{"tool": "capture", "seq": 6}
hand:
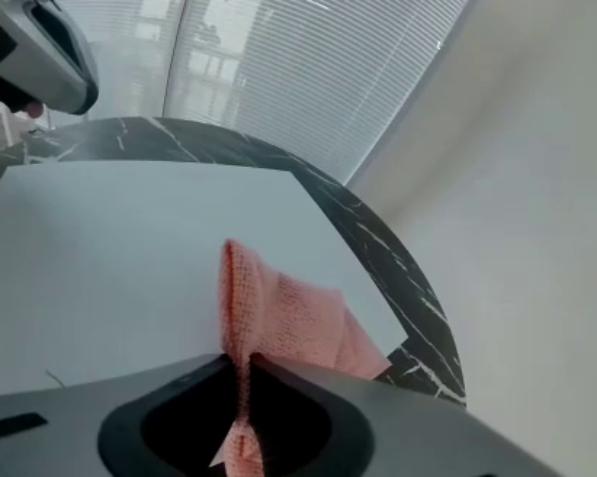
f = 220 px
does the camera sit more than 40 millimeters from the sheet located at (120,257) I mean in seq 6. Yes
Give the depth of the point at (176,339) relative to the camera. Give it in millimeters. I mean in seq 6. 98 millimeters
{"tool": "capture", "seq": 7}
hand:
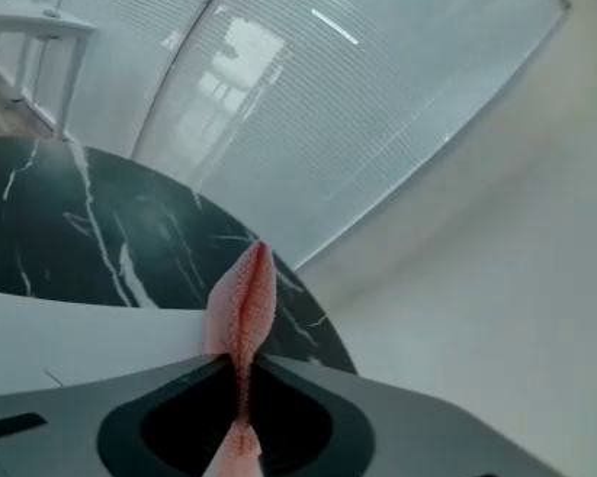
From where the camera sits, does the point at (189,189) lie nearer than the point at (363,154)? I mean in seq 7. Yes
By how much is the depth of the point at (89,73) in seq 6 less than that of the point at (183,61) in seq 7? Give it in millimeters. 614 millimeters
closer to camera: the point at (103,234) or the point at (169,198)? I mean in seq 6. The point at (103,234)
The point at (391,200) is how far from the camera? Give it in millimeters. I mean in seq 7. 934 millimeters
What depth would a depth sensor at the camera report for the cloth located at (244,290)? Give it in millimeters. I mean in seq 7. 102 millimeters
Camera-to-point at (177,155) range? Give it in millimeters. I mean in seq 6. 301 millimeters
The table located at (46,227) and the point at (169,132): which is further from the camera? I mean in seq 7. The point at (169,132)
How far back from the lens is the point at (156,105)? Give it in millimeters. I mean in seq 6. 912 millimeters
